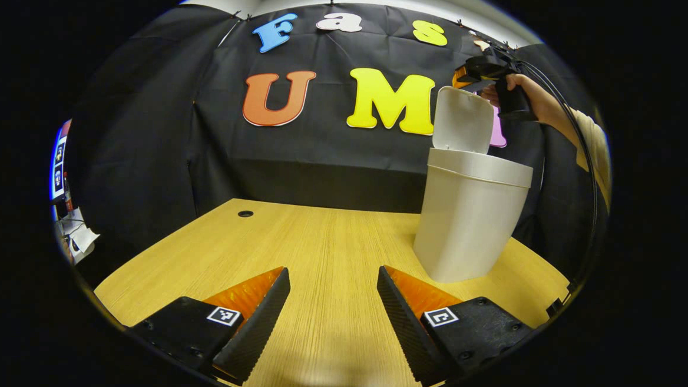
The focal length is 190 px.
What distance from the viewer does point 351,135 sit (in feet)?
2.06

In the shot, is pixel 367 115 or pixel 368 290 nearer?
pixel 368 290

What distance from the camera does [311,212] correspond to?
606 millimetres

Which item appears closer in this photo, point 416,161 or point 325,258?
point 325,258

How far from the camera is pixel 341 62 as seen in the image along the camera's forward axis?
1.840 ft

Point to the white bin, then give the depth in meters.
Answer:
[471,220], 0.255 meters

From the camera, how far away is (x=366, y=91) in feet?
1.94

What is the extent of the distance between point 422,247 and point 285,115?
62.8cm

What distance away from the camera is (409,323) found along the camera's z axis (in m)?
0.07

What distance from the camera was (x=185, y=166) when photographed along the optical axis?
21.38 inches

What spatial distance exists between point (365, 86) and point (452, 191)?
0.55 meters

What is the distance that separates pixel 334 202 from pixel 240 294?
1.934 feet

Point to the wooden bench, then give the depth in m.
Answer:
(294, 244), 0.401 m

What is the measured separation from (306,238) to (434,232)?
29.1cm

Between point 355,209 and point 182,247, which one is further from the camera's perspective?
point 355,209

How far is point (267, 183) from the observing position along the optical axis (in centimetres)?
64.6

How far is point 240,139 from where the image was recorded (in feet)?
1.95

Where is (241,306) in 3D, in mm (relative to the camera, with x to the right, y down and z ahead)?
(-58, 74, 78)

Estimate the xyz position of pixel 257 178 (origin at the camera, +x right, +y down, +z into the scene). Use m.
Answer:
(-0.318, -0.062, 0.638)
